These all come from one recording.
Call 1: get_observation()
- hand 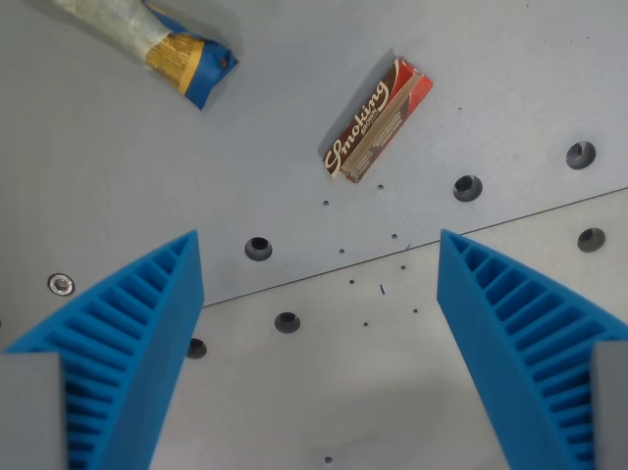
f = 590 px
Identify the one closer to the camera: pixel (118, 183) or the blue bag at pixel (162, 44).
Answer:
The blue bag at pixel (162, 44)
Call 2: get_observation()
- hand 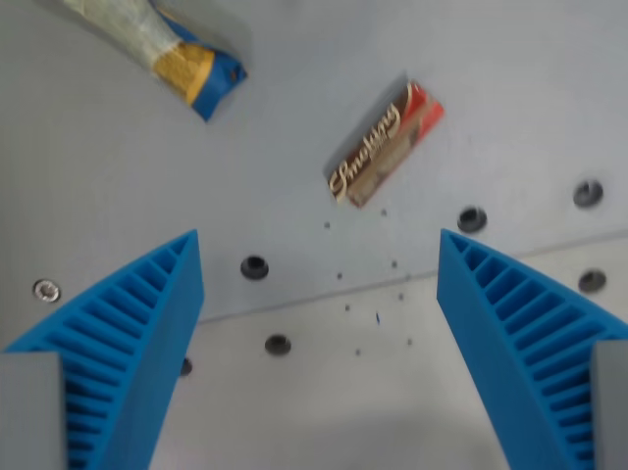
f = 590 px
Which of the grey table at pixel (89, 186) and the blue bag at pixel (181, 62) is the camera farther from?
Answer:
The grey table
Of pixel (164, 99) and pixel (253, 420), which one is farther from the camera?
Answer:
Pixel (253, 420)
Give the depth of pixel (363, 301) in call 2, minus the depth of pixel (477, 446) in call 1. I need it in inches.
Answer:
-3.1 inches
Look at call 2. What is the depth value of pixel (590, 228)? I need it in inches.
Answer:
14.7 inches
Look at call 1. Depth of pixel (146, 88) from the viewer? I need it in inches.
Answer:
13.7 inches
